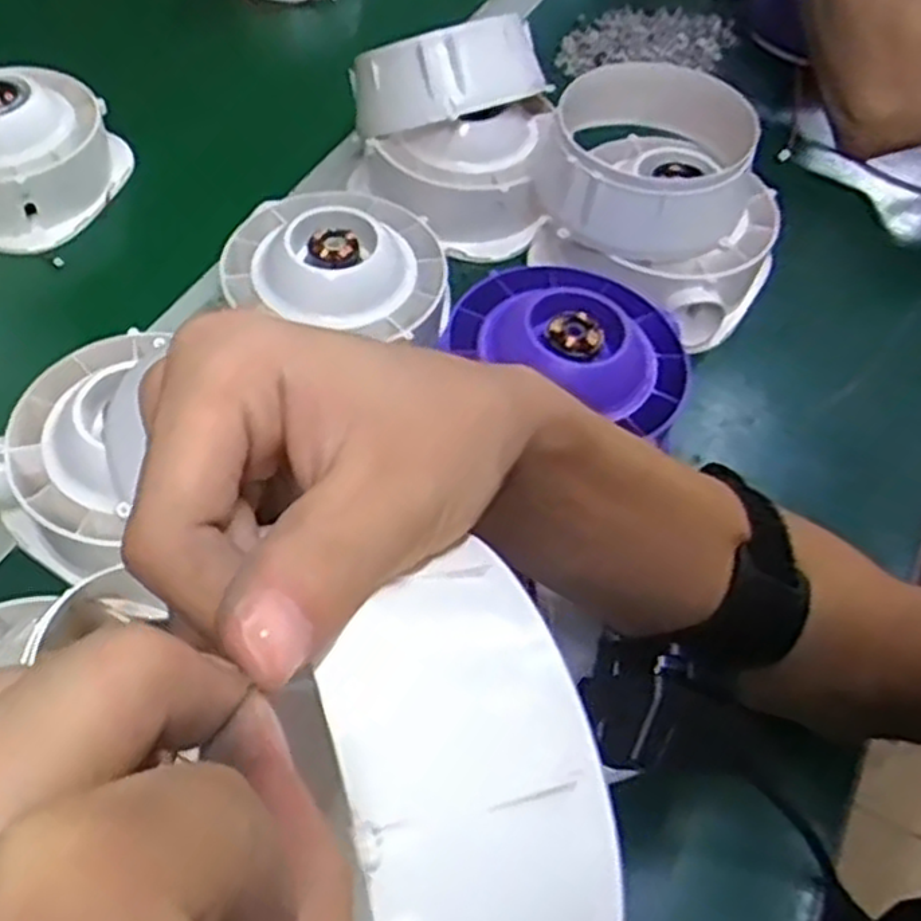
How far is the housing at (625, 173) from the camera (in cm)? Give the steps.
Edges: (534, 185), (760, 185)
Actual span ~ 13.6 cm
Span in pixels = 760 - 534 = 226 px
Focal length ~ 900 px
Distance from the camera = focal length * actual span / span in pixels = 900 * 13.6 / 226 = 54.2 cm
